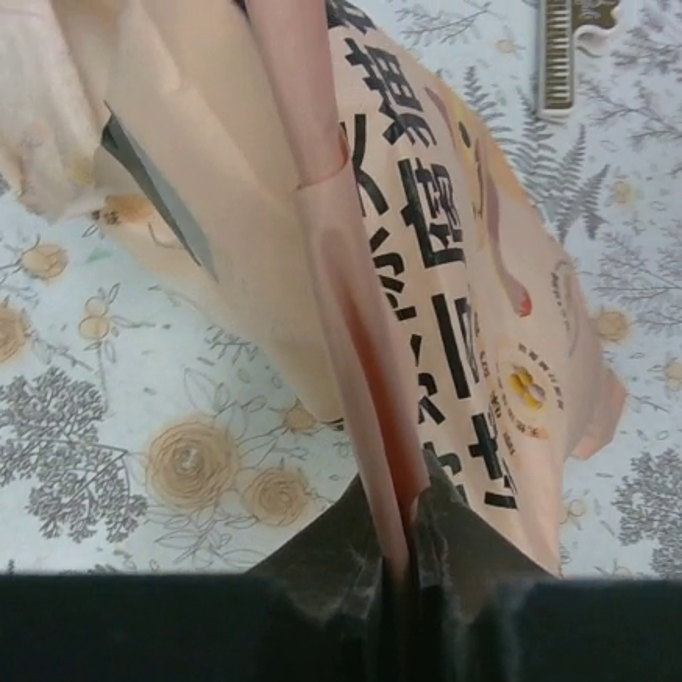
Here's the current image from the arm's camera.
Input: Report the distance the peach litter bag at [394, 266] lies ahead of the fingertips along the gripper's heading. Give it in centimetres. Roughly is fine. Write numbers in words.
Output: four centimetres
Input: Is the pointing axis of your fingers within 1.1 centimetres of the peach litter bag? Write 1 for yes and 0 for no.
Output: 0
